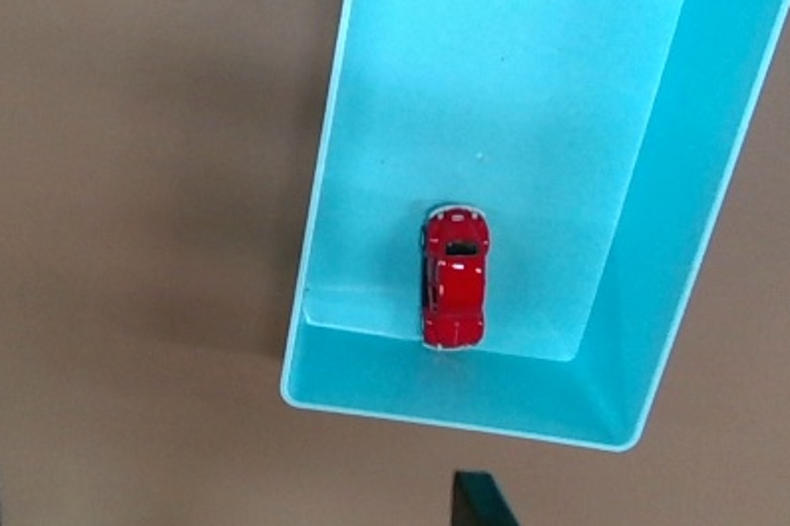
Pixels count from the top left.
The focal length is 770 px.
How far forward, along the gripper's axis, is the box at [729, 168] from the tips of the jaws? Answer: 27.1 cm.
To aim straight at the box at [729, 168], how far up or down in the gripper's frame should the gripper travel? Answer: 5.2 cm up.
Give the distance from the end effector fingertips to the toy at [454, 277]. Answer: 39.8 cm.
